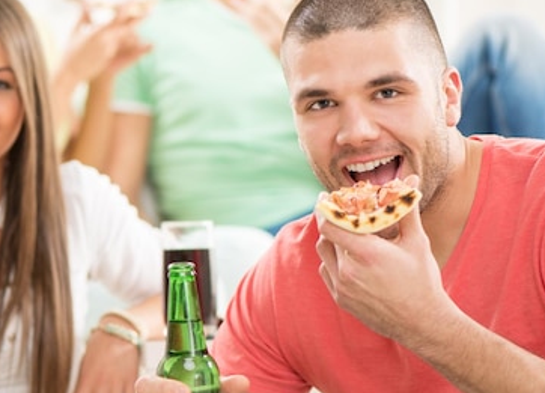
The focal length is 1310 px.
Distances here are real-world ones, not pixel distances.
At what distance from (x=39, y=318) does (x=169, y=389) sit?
82 cm

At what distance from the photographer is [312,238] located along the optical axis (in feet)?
5.70

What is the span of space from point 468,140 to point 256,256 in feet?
2.97

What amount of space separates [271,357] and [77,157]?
5.42 ft

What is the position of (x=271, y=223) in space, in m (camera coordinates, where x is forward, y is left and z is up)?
(3.29, 0.00, -0.07)

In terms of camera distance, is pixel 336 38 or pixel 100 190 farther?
pixel 100 190

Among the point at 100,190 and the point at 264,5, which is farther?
the point at 264,5

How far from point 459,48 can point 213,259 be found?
1.36 metres

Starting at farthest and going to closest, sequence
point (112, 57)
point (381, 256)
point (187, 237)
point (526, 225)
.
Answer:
point (112, 57) → point (187, 237) → point (526, 225) → point (381, 256)

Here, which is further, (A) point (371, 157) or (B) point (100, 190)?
(B) point (100, 190)

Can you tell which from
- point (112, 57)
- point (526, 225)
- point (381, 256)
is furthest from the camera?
point (112, 57)

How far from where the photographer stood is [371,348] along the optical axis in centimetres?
166

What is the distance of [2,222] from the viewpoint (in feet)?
7.68

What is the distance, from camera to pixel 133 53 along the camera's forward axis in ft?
10.5

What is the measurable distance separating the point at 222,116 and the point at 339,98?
5.97 ft

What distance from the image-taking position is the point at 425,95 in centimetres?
162

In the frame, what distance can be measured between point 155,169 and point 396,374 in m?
1.85

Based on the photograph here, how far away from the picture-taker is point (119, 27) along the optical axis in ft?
10.4

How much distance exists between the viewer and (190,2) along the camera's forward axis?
143 inches

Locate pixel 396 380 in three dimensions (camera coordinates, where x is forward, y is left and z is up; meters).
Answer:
(1.64, -0.15, -0.23)

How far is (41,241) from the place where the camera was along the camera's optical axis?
232 cm

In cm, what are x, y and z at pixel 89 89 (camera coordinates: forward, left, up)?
(325, 46, 27)

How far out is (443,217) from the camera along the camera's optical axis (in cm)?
167
